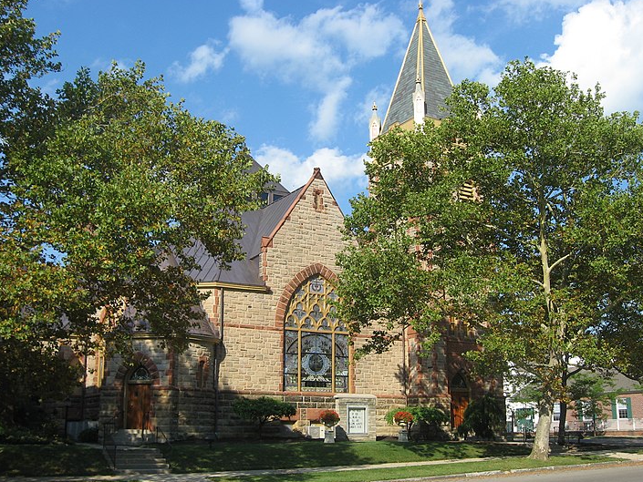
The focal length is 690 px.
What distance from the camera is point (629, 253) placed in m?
22.6

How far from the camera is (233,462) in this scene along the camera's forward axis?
2265 cm

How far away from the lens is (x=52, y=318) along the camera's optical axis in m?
13.6

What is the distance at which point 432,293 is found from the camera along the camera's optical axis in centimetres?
2605

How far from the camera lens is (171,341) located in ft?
60.2

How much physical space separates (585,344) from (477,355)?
3.36 m

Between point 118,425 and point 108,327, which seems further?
point 118,425

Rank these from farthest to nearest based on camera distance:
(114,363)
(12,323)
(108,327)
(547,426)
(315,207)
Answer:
(315,207), (114,363), (547,426), (108,327), (12,323)

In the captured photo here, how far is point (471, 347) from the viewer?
35587mm

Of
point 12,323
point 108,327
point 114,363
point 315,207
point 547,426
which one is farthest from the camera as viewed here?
point 315,207

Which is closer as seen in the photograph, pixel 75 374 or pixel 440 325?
pixel 75 374

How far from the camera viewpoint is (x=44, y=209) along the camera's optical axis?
1514 centimetres

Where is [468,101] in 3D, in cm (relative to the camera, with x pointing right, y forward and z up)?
(510, 2403, 484)

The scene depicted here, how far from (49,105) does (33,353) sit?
6365 mm

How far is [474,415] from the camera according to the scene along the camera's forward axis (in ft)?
109

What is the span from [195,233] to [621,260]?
1453 cm

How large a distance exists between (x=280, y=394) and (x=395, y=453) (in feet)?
21.5

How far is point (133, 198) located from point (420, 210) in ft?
37.6

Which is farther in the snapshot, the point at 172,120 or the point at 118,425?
the point at 118,425

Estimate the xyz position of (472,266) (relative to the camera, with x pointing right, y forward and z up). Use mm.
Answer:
(4809, 21944, -812)

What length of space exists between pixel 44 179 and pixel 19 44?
4.62 m

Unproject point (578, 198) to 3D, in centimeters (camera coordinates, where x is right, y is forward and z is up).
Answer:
(867, 2333, 144)

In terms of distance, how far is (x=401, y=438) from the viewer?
1221 inches
